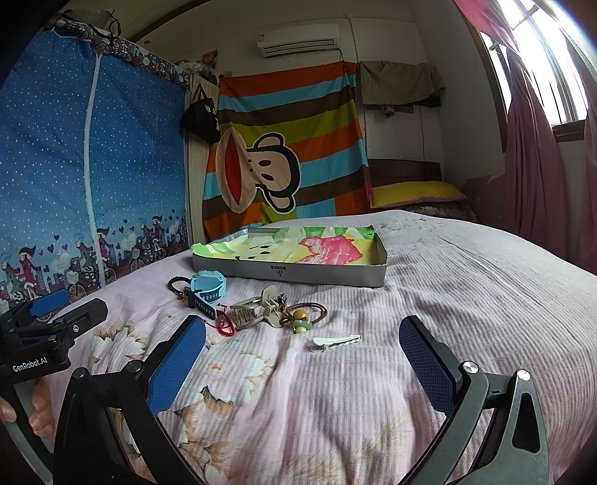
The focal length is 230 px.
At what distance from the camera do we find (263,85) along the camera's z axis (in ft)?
5.328

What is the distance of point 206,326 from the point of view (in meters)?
0.228

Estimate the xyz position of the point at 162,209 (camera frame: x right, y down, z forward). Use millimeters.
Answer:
(-745, -230, 1073)

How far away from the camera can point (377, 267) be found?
1.035 ft

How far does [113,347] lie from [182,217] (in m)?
1.240

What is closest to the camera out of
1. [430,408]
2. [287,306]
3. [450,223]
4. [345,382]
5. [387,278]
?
[430,408]

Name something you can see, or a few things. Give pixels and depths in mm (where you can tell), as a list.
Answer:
- shallow grey box [299, 277]: 349 mm
- blue watch [207, 288]
- red braided cord [224, 325]
- white hair clip [336, 341]: 217 mm

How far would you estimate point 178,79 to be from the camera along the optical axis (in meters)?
1.042

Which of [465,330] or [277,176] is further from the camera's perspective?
[277,176]

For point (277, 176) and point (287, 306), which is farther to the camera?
point (277, 176)

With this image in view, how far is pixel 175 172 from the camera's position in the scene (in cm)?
117.0

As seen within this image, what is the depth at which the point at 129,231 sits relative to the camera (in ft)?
2.761

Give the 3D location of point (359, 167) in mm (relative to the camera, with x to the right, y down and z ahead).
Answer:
(435, -610, 1548)

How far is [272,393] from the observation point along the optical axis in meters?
0.157

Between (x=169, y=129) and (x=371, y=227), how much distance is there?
1280 mm

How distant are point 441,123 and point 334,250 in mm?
1889

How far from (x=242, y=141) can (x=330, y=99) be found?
82.6 cm

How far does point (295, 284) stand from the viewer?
0.360 metres
